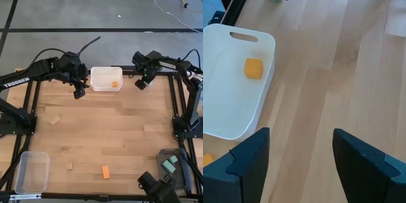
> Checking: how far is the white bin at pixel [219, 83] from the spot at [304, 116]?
Approx. 19.2 centimetres.
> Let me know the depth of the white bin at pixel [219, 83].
Approx. 39.7 centimetres.
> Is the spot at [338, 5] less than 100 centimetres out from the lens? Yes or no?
Yes.
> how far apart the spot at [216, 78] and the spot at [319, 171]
Approx. 28.0 centimetres.
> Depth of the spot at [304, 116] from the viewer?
Approx. 38.3 centimetres.
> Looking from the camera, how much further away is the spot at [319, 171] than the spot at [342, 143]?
Approx. 25.5 centimetres.
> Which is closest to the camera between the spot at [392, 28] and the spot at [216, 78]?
The spot at [216, 78].
